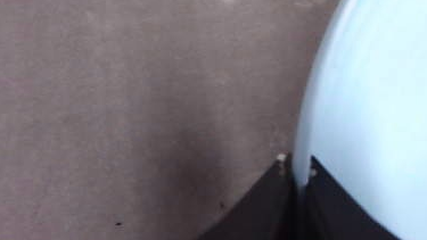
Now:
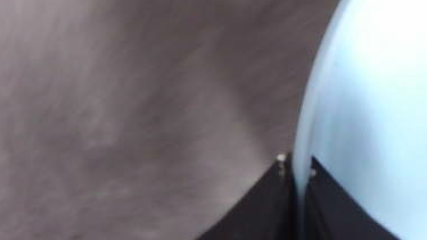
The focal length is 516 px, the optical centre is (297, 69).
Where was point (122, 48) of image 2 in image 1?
[294, 95]
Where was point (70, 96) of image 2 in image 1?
[262, 116]
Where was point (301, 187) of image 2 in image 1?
on the gripper
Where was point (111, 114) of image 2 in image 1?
[284, 129]
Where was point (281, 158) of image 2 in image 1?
on the gripper
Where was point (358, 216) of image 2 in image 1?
on the gripper
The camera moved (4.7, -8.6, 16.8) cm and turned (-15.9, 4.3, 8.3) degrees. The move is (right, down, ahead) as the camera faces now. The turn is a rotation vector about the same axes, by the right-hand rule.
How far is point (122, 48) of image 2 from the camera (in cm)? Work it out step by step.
Match in image 1: (294, 95)
Lens distortion: small
With the camera's turn undone = (294, 95) rotated by (15.9, -4.3, -8.3) degrees = (248, -47)
Parallax in x = 248 - 122 = 126 px
Pixels from centre = 248 - 297 = -49 px
Depth = (focal length * move right - pixels from centre * move ahead) / parallax = (516 * 4.7 - (-49) * 16.8) / 126 = (2425.2 - (-823.2)) / 126 = 3248.4 / 126 = 25.8 cm
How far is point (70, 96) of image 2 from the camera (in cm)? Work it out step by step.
Match in image 1: (262, 116)
Lens distortion: small
With the camera's turn undone = (262, 116) rotated by (15.9, -4.3, -8.3) degrees = (219, -21)
Parallax in x = 219 - 70 = 149 px
Pixels from centre = 219 - 297 = -78 px
Depth = (focal length * move right - pixels from centre * move ahead) / parallax = (516 * 4.7 - (-78) * 16.8) / 149 = (2425.2 - (-1310.4)) / 149 = 3735.6 / 149 = 25.1 cm
